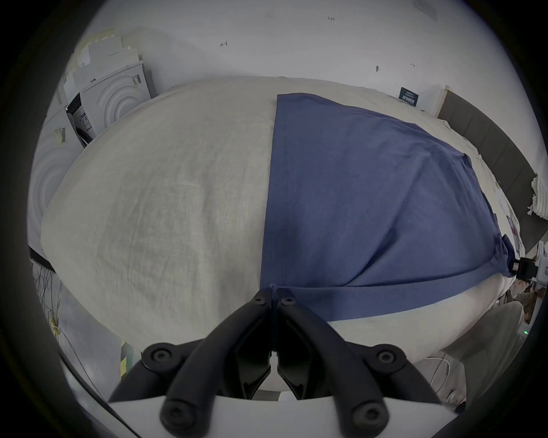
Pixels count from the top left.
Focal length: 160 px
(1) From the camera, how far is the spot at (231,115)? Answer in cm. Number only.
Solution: 28.8
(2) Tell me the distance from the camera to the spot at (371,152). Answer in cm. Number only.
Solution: 21.0
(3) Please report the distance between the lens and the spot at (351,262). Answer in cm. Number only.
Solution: 12.9
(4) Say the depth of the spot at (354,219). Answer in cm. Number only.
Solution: 14.9
